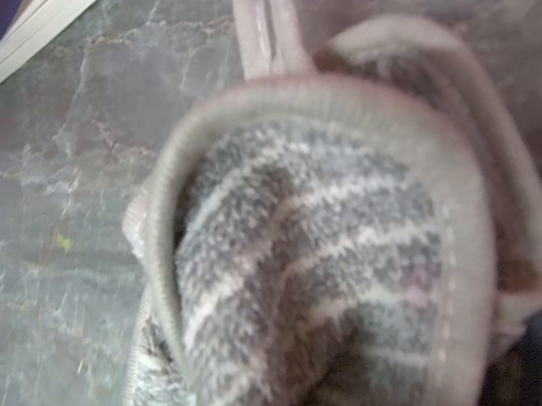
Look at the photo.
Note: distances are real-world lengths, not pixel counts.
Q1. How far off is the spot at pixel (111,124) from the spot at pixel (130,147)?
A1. 1.5 cm.

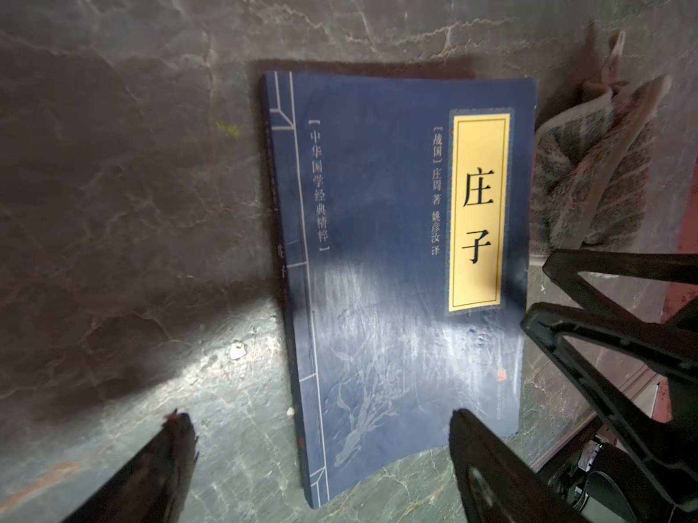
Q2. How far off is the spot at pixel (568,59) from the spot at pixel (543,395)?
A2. 27.7 cm.

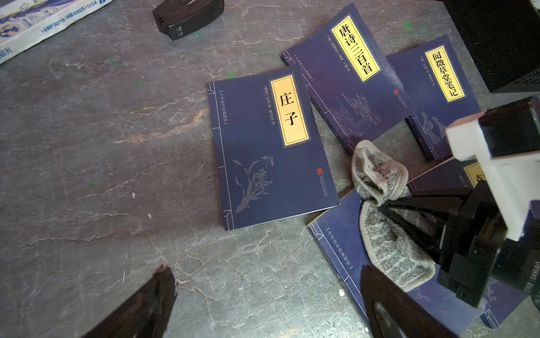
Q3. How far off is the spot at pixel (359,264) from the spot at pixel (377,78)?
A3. 25.8 cm.

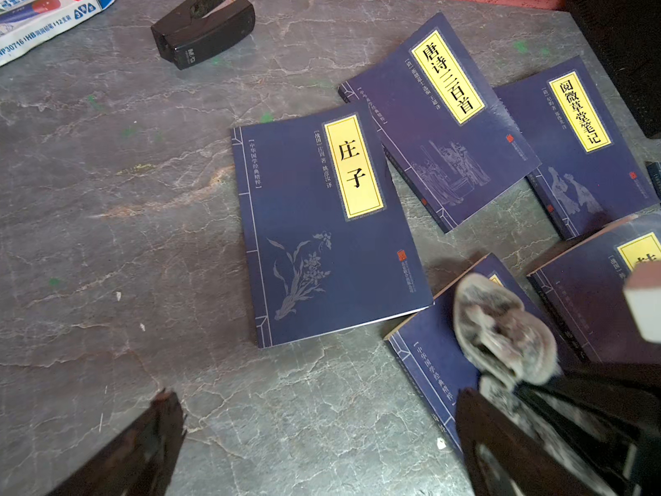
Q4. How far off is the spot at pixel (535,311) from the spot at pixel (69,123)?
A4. 43.9 cm.

